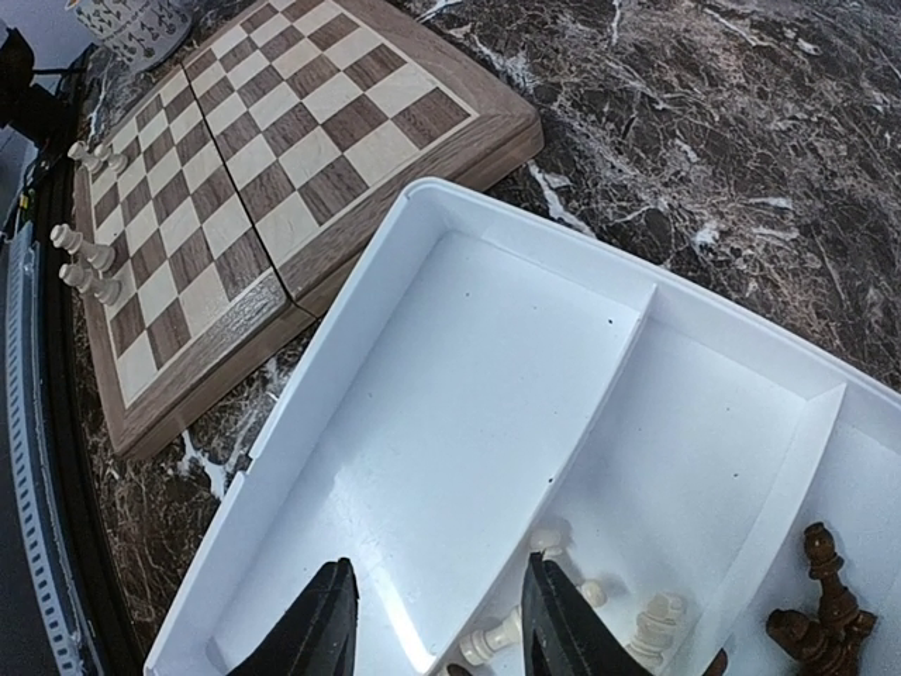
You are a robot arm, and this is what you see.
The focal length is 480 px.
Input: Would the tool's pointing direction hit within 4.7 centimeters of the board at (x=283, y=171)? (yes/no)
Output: no
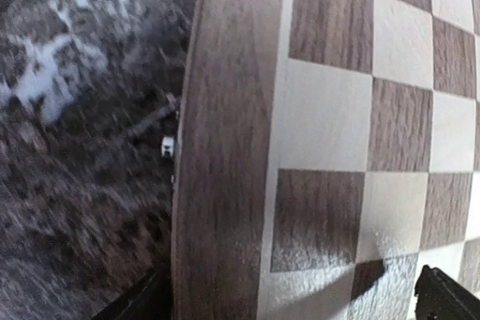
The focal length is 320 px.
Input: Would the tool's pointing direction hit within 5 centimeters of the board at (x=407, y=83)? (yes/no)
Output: no
